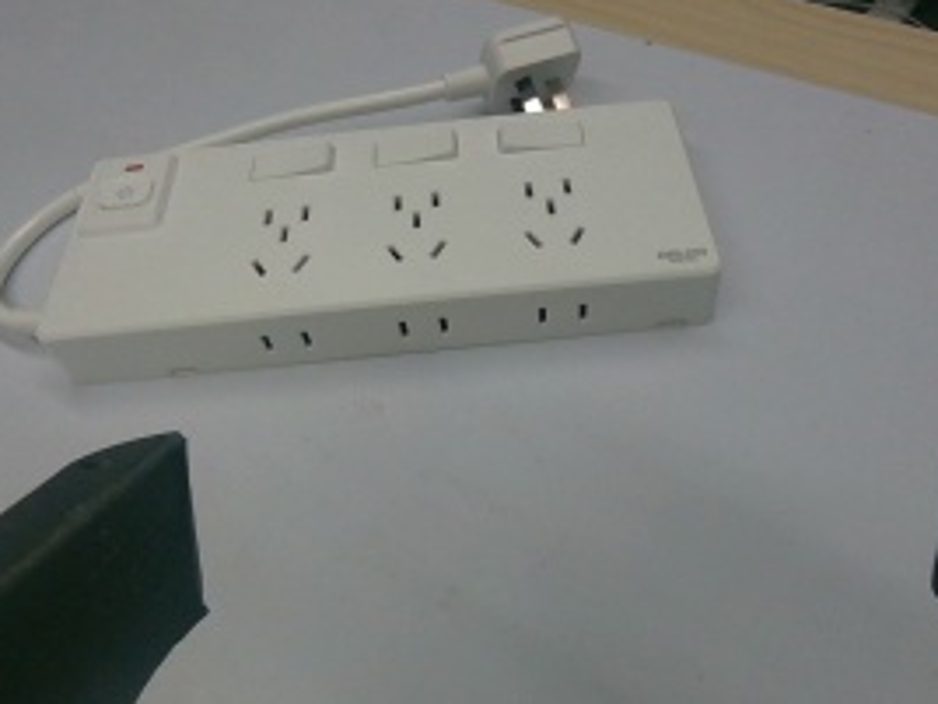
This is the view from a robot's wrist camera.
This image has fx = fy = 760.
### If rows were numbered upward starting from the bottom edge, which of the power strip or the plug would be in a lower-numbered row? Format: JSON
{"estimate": "the power strip"}

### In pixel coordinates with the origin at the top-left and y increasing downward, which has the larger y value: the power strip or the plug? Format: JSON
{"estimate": "the power strip"}

